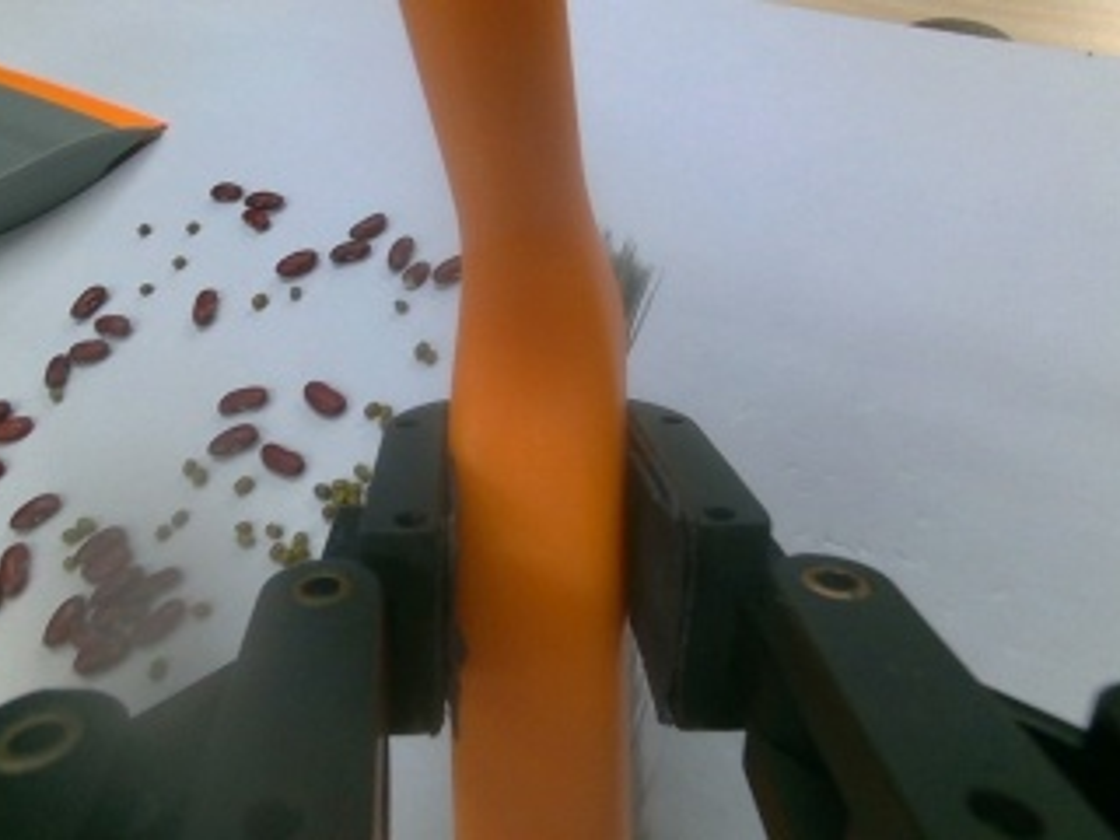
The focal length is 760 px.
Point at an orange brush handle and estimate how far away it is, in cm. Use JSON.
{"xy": [537, 365], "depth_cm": 8.8}
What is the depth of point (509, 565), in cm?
8.5
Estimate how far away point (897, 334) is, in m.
0.22
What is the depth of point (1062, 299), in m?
0.21
